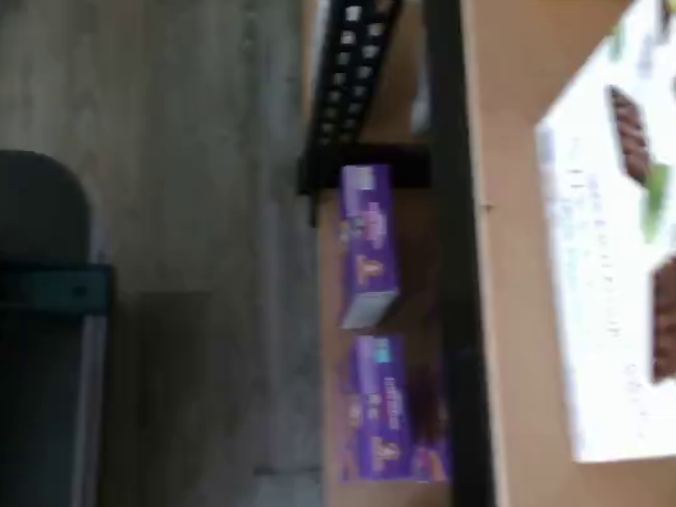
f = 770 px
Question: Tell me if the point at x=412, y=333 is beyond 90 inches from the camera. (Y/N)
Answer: N

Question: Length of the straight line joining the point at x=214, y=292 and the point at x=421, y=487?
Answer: 37.3 centimeters

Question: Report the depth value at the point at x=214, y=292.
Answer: 104.5 centimeters

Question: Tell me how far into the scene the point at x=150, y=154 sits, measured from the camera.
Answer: 110.0 centimeters

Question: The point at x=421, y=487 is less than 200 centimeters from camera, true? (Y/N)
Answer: Y

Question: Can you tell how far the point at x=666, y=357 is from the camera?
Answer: 22.7 centimeters

